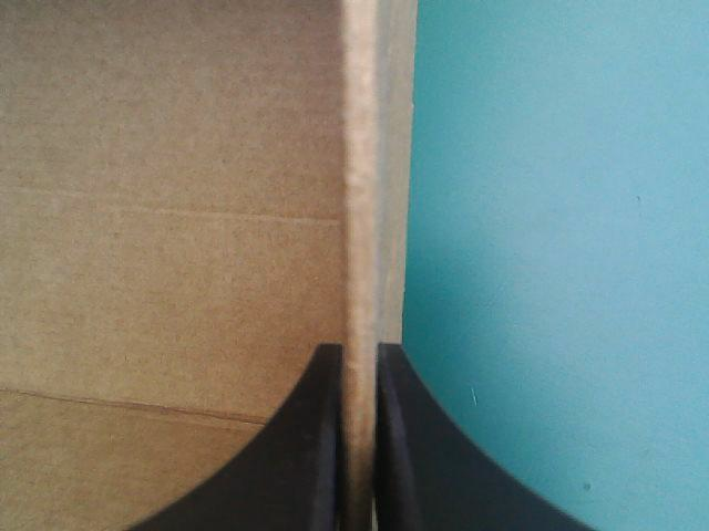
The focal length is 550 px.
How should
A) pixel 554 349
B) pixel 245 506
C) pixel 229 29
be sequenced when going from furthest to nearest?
pixel 554 349
pixel 229 29
pixel 245 506

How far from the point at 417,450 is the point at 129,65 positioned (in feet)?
0.48

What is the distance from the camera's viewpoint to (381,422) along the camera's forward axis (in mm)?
94

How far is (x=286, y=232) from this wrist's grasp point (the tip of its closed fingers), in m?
0.07

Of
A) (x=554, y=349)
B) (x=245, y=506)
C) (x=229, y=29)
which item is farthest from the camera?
(x=554, y=349)

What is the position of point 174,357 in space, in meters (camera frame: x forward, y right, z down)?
(0.189, -0.061, 0.041)

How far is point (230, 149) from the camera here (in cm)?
17.6

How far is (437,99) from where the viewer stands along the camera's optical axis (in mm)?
388

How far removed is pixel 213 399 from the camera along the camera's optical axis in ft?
0.63

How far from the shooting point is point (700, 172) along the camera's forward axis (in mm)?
331

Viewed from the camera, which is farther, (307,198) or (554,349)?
(554,349)

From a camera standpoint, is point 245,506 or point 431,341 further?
point 431,341

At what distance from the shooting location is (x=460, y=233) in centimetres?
36.1

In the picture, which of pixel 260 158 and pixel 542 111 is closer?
pixel 260 158

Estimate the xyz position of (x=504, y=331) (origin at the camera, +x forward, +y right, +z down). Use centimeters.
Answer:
(34.0, 9.4, 5.7)

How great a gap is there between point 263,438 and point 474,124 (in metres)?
0.33

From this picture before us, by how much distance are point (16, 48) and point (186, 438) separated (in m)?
0.14

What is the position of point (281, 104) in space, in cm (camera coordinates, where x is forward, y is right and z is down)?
(17.2, -2.2, -4.3)

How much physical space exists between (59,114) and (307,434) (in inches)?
5.72

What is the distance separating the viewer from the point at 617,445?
1.017 feet

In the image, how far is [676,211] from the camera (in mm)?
329

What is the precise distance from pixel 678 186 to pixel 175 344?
302 millimetres

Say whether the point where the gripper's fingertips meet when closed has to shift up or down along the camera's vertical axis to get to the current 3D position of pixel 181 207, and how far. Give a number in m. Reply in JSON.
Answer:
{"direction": "up", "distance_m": 0.043}

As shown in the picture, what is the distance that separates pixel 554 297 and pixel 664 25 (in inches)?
7.51

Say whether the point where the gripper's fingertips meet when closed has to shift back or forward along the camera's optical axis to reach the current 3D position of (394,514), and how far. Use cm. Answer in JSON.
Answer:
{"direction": "back", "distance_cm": 4.8}

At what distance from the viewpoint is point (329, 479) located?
7.2 centimetres

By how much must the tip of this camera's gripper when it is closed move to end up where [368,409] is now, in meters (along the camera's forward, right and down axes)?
(-0.026, 0.001, -0.002)
